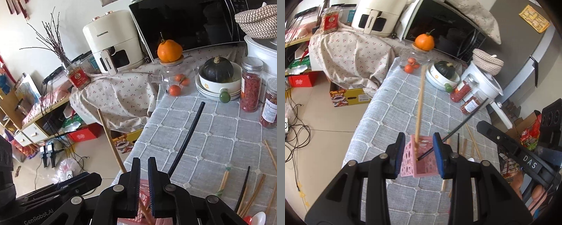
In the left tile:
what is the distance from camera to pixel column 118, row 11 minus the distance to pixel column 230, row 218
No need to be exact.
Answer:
42 cm
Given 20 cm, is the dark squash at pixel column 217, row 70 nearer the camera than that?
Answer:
No
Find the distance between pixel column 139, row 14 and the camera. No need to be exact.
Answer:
39 cm
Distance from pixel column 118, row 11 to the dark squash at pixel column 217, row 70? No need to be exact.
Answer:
46 cm
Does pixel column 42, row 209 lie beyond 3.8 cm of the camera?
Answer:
Yes
